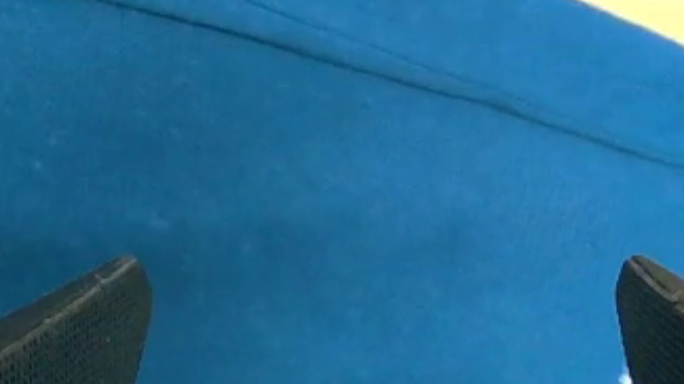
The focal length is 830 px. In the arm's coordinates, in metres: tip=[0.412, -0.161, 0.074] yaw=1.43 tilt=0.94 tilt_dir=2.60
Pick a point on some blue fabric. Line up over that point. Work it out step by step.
Blue fabric: at (49, 36)
Going straight down, the gripper lands at: (277, 244)
Offset right in the image ≈ -0.050 m
Offset up in the image ≈ 0.047 m
Image right, in the arm's axes = (cos(yaw), sin(yaw)) = (cos(1.43), sin(1.43)) = (0.140, 0.990)
Image up, in the arm's axes = (-sin(yaw), cos(yaw)) = (-0.990, 0.140)
Move = offset right × image right + offset up × image up = -0.050 × (0.140, 0.990) + 0.047 × (-0.990, 0.140) = (-0.054, -0.043) m
New position = tip + move = (0.412, -0.161) + (-0.054, -0.043) = (0.358, -0.204) m
Length of the move = √((-0.054)² + (-0.043)²) = 0.069 m
Lined up before the move (within 0.02 m)? 0.069 ≥ 0.02, so no
